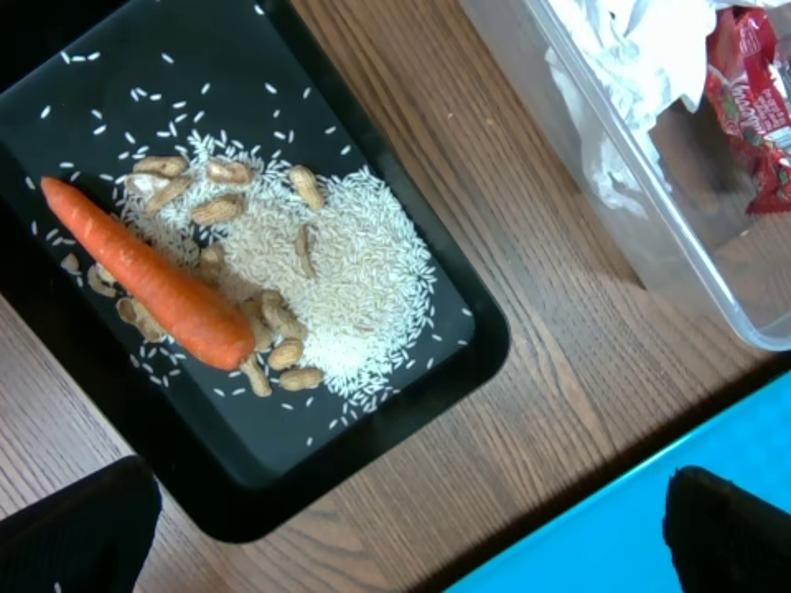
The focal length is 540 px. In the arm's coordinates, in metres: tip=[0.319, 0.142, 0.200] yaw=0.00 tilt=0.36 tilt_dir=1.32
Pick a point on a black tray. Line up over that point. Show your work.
Black tray: at (18, 32)
Where the gripper would land: (378, 320)
Offset right in the picture ≈ -0.171 m
Offset up in the picture ≈ 0.140 m
Picture right, in the arm's axes = (cos(yaw), sin(yaw)) = (cos(0.00), sin(0.00)) = (1.000, 0.000)
Picture up, in the arm's axes = (-sin(yaw), cos(yaw)) = (0.000, 1.000)
Move = offset right * picture right + offset up * picture up = -0.171 * (1.000, 0.000) + 0.140 * (0.000, 1.000) = (-0.171, 0.140) m
Target = tip + move = (0.319, 0.142) + (-0.171, 0.140) = (0.148, 0.282) m
Length of the move = sqrt((-0.171)^2 + 0.140^2) = 0.221 m
Already lined up (within 0.02 m)? 0.221 >= 0.02, so no
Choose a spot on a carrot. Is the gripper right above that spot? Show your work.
Carrot: at (208, 326)
Where the gripper would land: (378, 320)
Offset right in the picture ≈ -0.084 m
Offset up in the picture ≈ 0.000 m
Picture right, in the arm's axes = (cos(yaw), sin(yaw)) = (cos(0.00), sin(0.00)) = (1.000, 0.000)
Picture up, in the arm's axes = (-sin(yaw), cos(yaw)) = (0.000, 1.000)
Move = offset right * picture right + offset up * picture up = -0.084 * (1.000, 0.000) + 0.000 * (0.000, 1.000) = (-0.084, 0.000) m
Target = tip + move = (0.319, 0.142) + (-0.084, 0.000) = (0.235, 0.142) m
Length of the move = sqrt((-0.084)^2 + 0.000^2) = 0.084 m
Lined up (within 0.02 m)? 0.084 >= 0.02, so no
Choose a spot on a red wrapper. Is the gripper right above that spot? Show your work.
Red wrapper: at (744, 93)
Where the gripper would land: (378, 320)
Offset right in the picture ≈ 0.172 m
Offset up in the picture ≈ 0.116 m
Picture right, in the arm's axes = (cos(yaw), sin(yaw)) = (cos(0.00), sin(0.00)) = (1.000, 0.000)
Picture up, in the arm's axes = (-sin(yaw), cos(yaw)) = (0.000, 1.000)
Move = offset right * picture right + offset up * picture up = 0.172 * (1.000, 0.000) + 0.116 * (0.000, 1.000) = (0.172, 0.116) m
Target = tip + move = (0.319, 0.142) + (0.172, 0.116) = (0.491, 0.258) m
Length of the move = sqrt(0.172^2 + 0.116^2) = 0.207 m
Lined up (within 0.02 m)? 0.207 >= 0.02, so no
